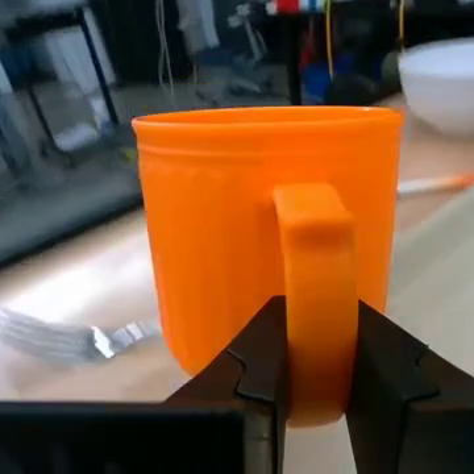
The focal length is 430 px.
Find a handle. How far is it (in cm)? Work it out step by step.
Location: (312, 215)
Opposite edges: (288, 306), (357, 301)
Size in the image = √((357 - 288)² + (306 - 301)²) = 69 px
Actual size ≈ 1.3 cm
Distance from the camera = focal length · actual size / size in the image = 430 · 1.3 / 69 = 8.1 cm
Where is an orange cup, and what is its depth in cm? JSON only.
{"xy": [269, 178], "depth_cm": 10.8}
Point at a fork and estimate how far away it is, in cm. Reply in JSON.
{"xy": [66, 344], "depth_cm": 27.0}
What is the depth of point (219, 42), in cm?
373.2
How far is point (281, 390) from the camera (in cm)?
7.0
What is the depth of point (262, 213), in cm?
11.1
